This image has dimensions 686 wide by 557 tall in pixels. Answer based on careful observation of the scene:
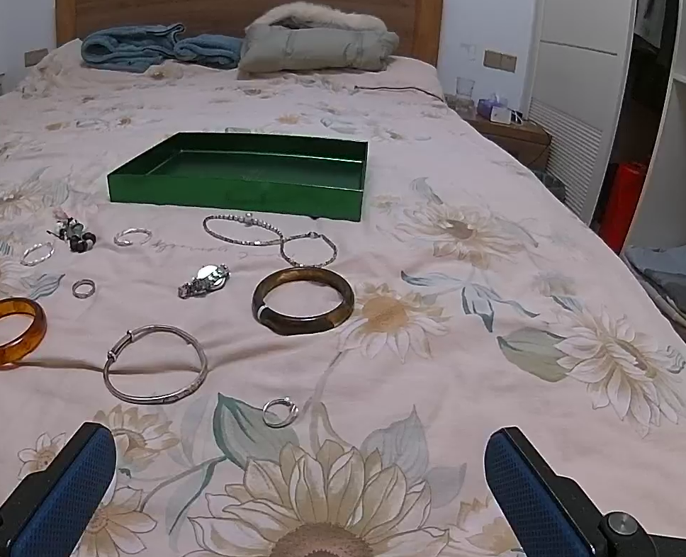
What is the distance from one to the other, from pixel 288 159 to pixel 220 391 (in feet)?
1.494

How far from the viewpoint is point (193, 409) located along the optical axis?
0.239 m

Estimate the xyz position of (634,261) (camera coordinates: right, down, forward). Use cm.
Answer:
(96.7, -6.8, 121.1)

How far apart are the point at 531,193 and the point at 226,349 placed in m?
0.522

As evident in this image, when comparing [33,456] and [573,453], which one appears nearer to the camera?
[33,456]

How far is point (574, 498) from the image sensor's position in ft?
0.222

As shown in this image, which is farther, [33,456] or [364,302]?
[364,302]

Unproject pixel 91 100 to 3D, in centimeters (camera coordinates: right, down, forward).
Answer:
(-76.8, -57.3, 112.2)

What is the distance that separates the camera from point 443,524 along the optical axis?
0.629ft

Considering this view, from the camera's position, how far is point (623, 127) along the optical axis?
1251 mm

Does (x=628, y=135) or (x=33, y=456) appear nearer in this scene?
(x=33, y=456)

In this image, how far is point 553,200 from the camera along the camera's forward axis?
614 mm

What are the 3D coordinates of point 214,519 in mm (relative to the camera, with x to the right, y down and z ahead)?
(-60, 117, 182)

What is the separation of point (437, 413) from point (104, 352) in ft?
0.731

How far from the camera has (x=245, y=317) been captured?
0.312 metres

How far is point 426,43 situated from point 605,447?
1931 millimetres

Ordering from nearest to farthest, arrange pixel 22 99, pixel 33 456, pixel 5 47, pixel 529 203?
pixel 33 456, pixel 529 203, pixel 22 99, pixel 5 47

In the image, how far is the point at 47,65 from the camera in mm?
1389

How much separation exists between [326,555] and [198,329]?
183 mm

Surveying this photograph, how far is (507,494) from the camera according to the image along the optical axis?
0.087 meters

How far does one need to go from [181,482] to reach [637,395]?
0.308m

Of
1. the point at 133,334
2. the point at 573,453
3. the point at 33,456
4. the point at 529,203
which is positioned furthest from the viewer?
the point at 529,203

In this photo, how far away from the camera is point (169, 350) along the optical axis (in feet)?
0.910
